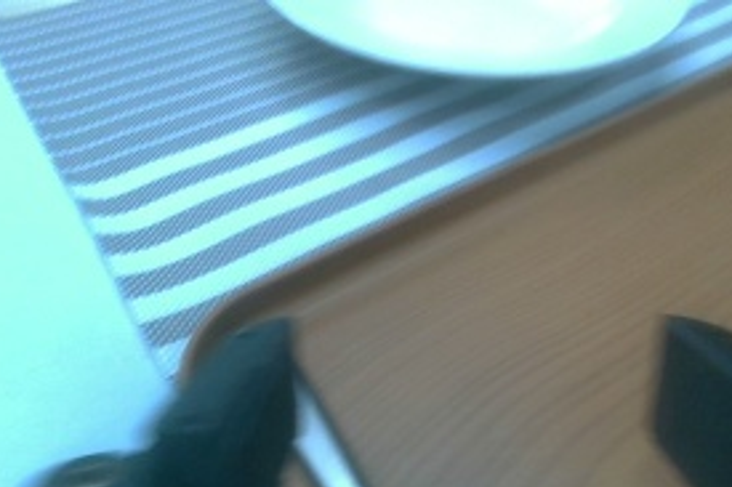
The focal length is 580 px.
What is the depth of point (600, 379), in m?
0.180
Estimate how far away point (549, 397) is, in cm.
17.5
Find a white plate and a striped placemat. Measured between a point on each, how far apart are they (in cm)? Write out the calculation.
White plate: pixel (493, 38), depth: about 29.0 cm
Striped placemat: pixel (243, 145), depth: about 24.2 cm
Difference across the image: about 13.1 cm
Depth difference = 29.0 - 24.2 = 4.8 cm
Straight-line distance = sqrt(difference across the image^2 + depth difference^2) = sqrt(13.1^2 + 4.8^2) = 14.0 cm
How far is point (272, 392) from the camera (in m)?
0.085
